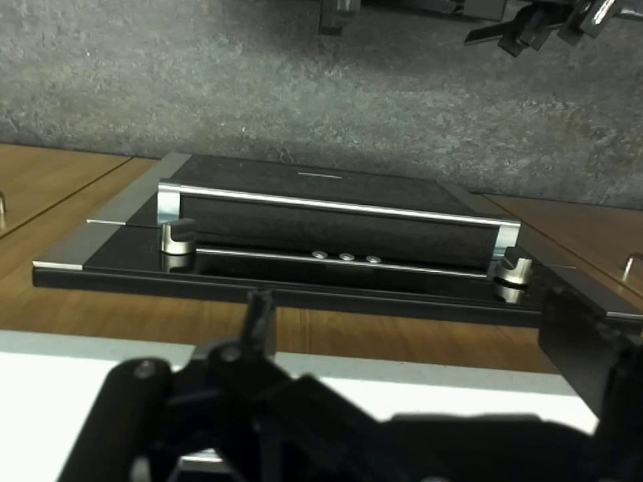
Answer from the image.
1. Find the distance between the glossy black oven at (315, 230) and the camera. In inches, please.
24.9 inches
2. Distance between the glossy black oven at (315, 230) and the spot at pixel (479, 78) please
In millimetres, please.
756 millimetres
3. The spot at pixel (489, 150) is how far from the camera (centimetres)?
123.7 centimetres
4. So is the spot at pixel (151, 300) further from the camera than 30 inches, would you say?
No
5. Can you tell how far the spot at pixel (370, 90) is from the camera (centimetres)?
116.6 centimetres
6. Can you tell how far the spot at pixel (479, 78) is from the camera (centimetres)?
117.0 centimetres
